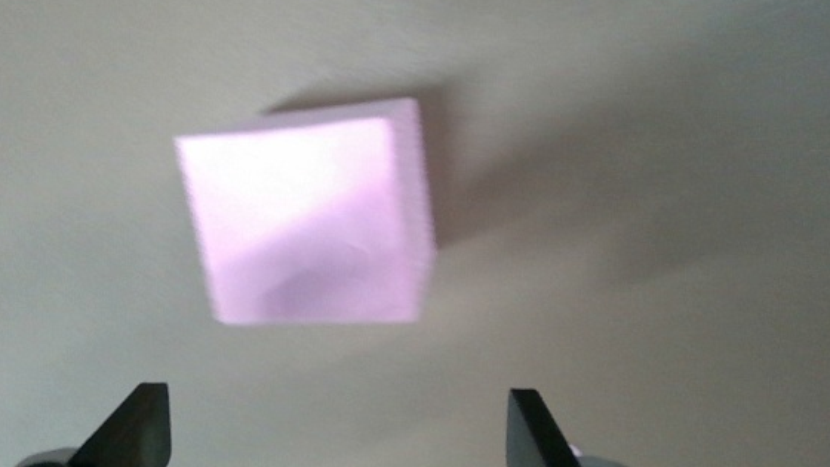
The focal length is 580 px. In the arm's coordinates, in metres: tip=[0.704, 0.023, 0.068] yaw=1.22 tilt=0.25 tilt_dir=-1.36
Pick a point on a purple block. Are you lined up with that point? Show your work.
Purple block: at (309, 202)
Going straight down, the gripper lands at: (386, 317)
Error right in the picture ≈ -0.009 m
Error up in the picture ≈ 0.062 m
Picture right, in the arm's axes = (cos(yaw), sin(yaw)) = (cos(1.22), sin(1.22)) = (0.344, 0.939)
Picture up, in the arm's axes = (-sin(yaw), cos(yaw)) = (-0.939, 0.344)
Move = error right × picture right + error up × picture up = -0.009 × (0.344, 0.939) + 0.062 × (-0.939, 0.344) = (-0.061, 0.013) m
Target = tip + move = (0.704, 0.023) + (-0.061, 0.013) = (0.643, 0.036) m
Length of the move = √((-0.061)² + 0.013²) = 0.062 m
Lined up (within 0.02 m)? 0.062 ≥ 0.02, so no
